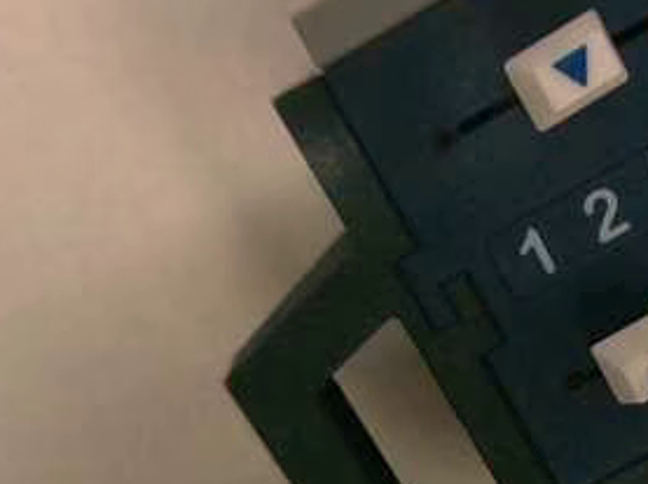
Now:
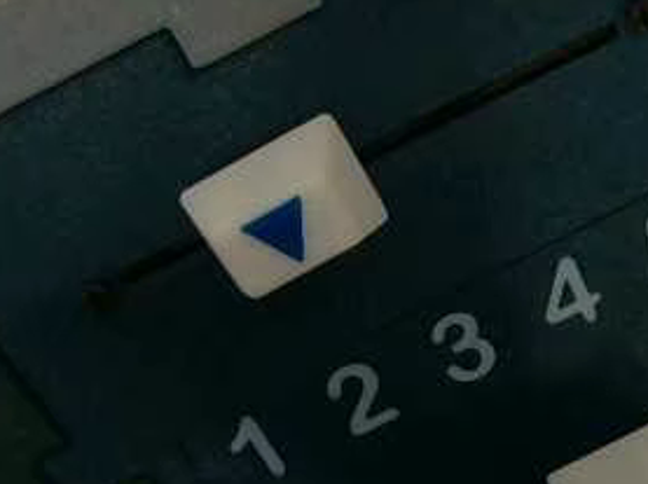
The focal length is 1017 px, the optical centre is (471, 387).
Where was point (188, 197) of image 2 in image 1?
[509, 65]
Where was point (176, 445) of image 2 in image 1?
[486, 250]
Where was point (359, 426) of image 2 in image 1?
[604, 236]
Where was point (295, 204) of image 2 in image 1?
[583, 50]
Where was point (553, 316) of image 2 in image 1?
out of view
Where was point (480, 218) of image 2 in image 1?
out of view
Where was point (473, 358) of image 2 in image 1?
out of view
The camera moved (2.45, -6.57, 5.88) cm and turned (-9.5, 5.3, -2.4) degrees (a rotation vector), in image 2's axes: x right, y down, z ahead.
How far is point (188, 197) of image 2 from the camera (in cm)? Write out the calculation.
In image 1: (509, 65)
Lens distortion: small
With the camera's turn undone = (509, 65) rotated by (9.5, -5.3, 2.4) degrees = (432, -133)
Disparity in y = -133 - 197 = -330 px
Pixels from centre = -133 - 387 = -520 px
Depth = (focal length × move down - pixels from centre × move ahead) / disparity = (1017 × (-6.57) - (-520) × 5.88) / (-330) = (-6681.69 - (-3057.6)) / (-330) = -3624.09 / (-330) = 11.0 cm
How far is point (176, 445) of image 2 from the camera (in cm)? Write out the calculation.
In image 1: (486, 250)
Lens distortion: small
With the camera's turn undone = (486, 250) rotated by (9.5, -5.3, 2.4) degrees = (400, 71)
Disparity in y = 71 - 445 = -374 px
Pixels from centre = 71 - 387 = -316 px
Depth = (focal length × move down - pixels from centre × move ahead) / disparity = (1017 × (-6.57) - (-316) × 5.88) / (-374) = (-6681.69 - (-1858.08)) / (-374) = -4823.61 / (-374) = 12.9 cm
